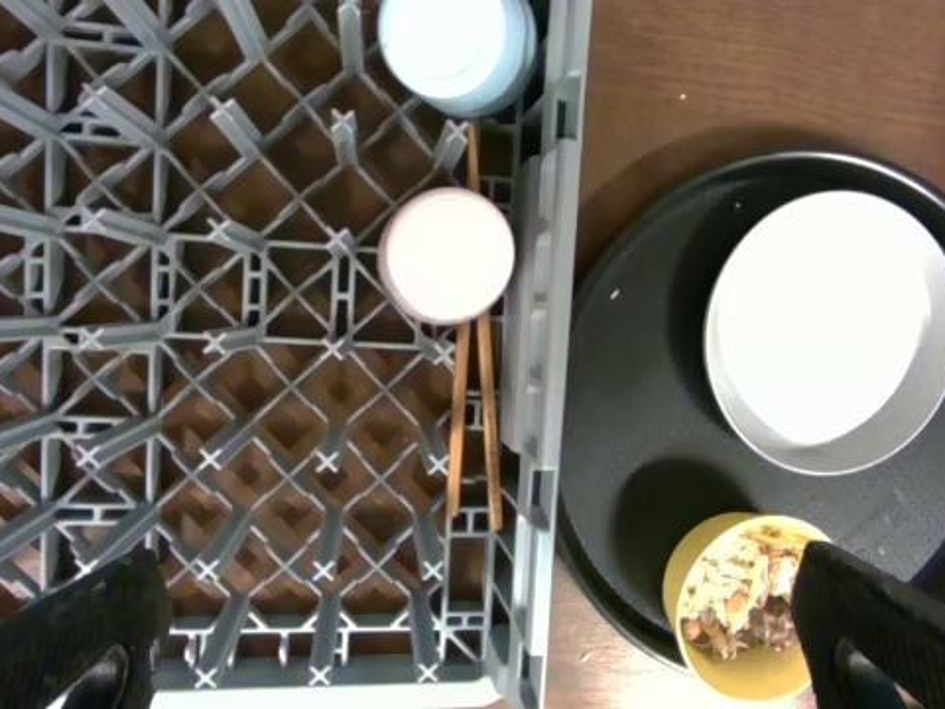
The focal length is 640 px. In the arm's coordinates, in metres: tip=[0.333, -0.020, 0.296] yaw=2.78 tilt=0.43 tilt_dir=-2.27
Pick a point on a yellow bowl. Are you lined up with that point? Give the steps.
Yellow bowl: at (762, 676)
Going straight down, the gripper lands at: (408, 386)
Error right in the picture ≈ 0.224 m
Error up in the picture ≈ -0.182 m
Picture right, in the arm's axes = (cos(yaw), sin(yaw)) = (cos(2.78), sin(2.78)) = (-0.935, 0.354)
Picture up, in the arm's axes = (-sin(yaw), cos(yaw)) = (-0.354, -0.935)
Move = error right × picture right + error up × picture up = 0.224 × (-0.935, 0.354) + (-0.182) × (-0.354, -0.935) = (-0.145, 0.249) m
Target = tip + move = (0.333, -0.020) + (-0.145, 0.249) = (0.188, 0.229) m
Distance to move = √((-0.145)² + 0.249²) = 0.288 m
Lined up (within 0.02 m)? 0.288 ≥ 0.02, so no
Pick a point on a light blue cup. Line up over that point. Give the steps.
Light blue cup: at (455, 42)
Going straight down, the gripper lands at: (408, 386)
Error right in the picture ≈ 0.016 m
Error up in the picture ≈ 0.163 m
Picture right, in the arm's axes = (cos(yaw), sin(yaw)) = (cos(2.78), sin(2.78)) = (-0.935, 0.354)
Picture up, in the arm's axes = (-sin(yaw), cos(yaw)) = (-0.354, -0.935)
Move = error right × picture right + error up × picture up = 0.016 × (-0.935, 0.354) + 0.163 × (-0.354, -0.935) = (-0.073, -0.147) m
Target = tip + move = (0.333, -0.020) + (-0.073, -0.147) = (0.260, -0.167) m
Distance to move = √((-0.073)² + (-0.147)²) = 0.164 m
Lined up before the move (within 0.02 m)? 0.164 ≥ 0.02, so no
